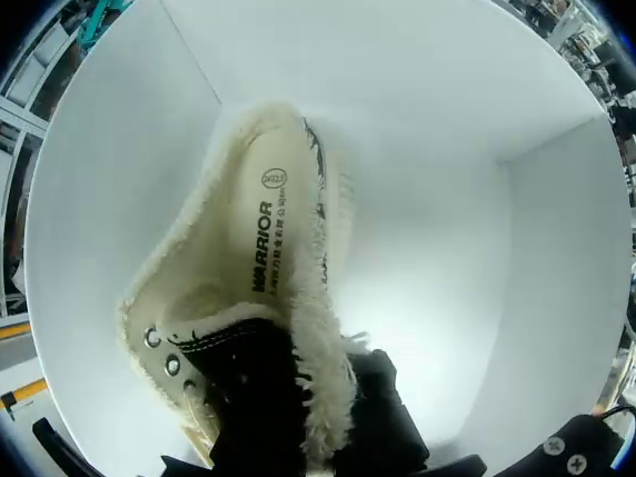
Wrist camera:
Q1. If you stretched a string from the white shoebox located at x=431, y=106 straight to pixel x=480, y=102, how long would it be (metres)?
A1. 0.041 m

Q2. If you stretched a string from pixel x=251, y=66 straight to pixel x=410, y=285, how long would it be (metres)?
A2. 0.198 m

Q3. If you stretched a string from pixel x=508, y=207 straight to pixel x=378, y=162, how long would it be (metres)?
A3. 0.148 m

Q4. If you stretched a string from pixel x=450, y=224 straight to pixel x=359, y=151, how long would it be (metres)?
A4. 0.096 m

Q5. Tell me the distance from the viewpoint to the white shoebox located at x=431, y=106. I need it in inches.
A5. 5.7 in

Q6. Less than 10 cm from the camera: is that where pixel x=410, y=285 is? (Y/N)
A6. N

